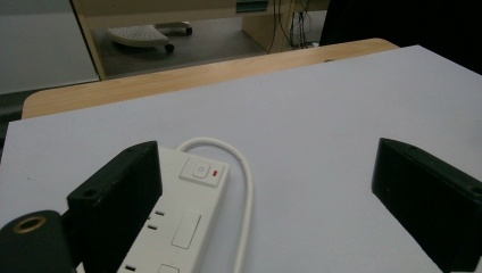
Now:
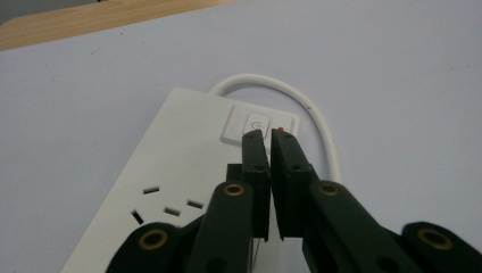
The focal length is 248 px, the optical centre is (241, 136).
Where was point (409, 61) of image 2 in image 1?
[312, 130]
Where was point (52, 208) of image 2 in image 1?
hidden
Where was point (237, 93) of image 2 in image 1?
[195, 149]
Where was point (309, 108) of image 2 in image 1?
[240, 160]
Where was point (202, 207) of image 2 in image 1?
[164, 215]
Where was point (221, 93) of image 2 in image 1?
[184, 150]
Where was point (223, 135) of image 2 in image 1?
[180, 175]
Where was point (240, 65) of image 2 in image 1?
[199, 131]
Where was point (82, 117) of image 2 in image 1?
[89, 163]
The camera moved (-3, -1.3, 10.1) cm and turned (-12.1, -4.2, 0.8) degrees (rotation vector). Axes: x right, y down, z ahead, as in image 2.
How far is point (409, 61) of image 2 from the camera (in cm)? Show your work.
Same point in image 1: (312, 130)
Lens distortion: small
Corrected for the turn = (312, 130) rotated by (12.1, 4.2, -0.8) degrees = (334, 74)
Parallax in x = 334 − 409 = -75 px
Pixels from centre = 334 − 241 = 93 px
Depth = (focal length × move right − pixels from centre × move ahead) ÷ parallax = (248 × (-3) − 93 × 10.1) ÷ (-75) = (-744 − 939.3) ÷ (-75) = -1683.3 ÷ (-75) = 22.4 cm
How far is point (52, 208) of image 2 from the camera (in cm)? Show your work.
Same point in image 1: hidden, so can't triangulate
Depth by eye ≈ 14.0 cm
